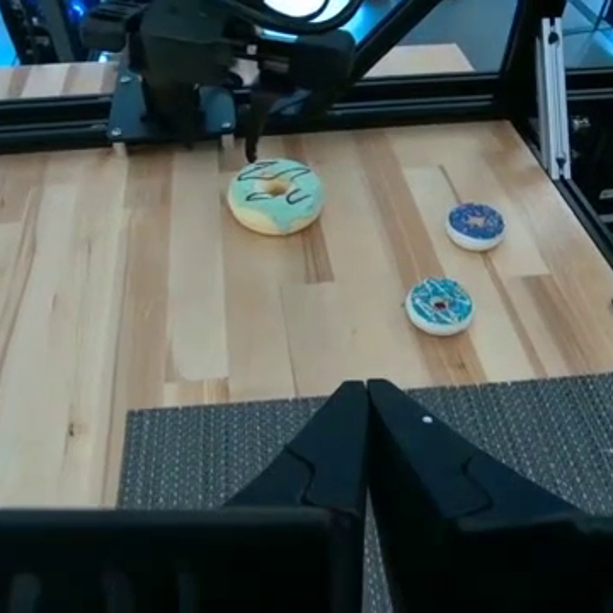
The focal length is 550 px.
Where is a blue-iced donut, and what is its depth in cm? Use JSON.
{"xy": [438, 300], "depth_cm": 41.1}
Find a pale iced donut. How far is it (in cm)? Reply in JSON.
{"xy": [274, 189], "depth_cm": 47.3}
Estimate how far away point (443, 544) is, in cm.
6.0
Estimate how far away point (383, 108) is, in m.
0.585
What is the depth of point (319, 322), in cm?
41.4
